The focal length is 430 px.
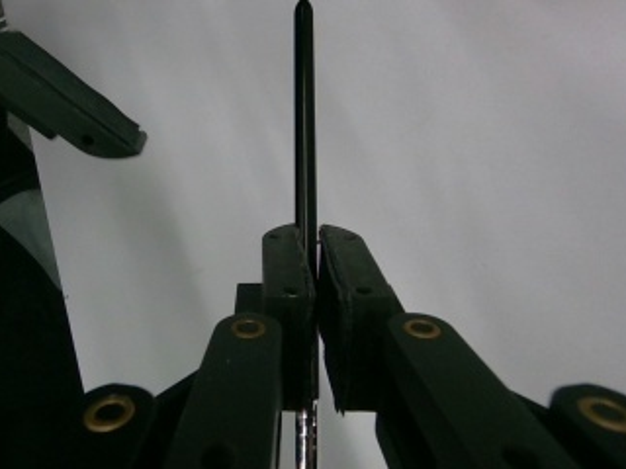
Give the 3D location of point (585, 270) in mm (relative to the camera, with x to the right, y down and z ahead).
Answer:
(118, 16, 197)

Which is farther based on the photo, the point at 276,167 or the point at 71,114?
the point at 276,167

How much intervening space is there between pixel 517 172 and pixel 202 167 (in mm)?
157

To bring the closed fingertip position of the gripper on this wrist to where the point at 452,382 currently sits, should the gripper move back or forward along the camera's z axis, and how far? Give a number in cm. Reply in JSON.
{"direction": "back", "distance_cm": 5.3}

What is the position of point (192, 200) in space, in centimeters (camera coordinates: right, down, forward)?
(-6.4, -1.8, 21.9)

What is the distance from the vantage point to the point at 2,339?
24.7 centimetres

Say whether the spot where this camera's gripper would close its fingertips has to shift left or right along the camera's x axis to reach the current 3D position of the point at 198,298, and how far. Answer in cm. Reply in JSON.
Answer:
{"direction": "left", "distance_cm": 5.4}

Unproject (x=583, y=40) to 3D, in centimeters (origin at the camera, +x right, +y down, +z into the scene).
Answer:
(13.7, -9.9, 23.0)

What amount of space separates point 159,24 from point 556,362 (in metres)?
0.278

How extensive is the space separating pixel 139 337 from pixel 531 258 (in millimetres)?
186

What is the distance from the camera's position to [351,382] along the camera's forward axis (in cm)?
7.8

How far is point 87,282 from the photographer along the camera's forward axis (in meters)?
0.210

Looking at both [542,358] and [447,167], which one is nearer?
[542,358]

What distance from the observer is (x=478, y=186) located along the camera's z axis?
21.1 cm

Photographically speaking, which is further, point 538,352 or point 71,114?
point 538,352

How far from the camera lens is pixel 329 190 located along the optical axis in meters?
0.216

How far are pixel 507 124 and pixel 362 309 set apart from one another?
0.181 meters

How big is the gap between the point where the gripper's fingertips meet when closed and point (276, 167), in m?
0.118

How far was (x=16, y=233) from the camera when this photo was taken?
0.336 metres

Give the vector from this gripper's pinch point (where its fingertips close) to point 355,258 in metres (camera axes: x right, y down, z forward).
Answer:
(0.011, -0.001, -0.022)

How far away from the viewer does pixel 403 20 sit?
24.2cm

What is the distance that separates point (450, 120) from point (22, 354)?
0.952 ft

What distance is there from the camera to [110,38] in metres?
0.255

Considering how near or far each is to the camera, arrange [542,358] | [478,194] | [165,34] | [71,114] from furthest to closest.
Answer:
[165,34] → [478,194] → [542,358] → [71,114]

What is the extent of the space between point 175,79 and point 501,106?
178 millimetres

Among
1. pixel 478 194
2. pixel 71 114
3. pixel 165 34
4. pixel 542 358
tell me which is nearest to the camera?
pixel 71 114

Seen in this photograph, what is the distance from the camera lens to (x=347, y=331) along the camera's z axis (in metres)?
0.076
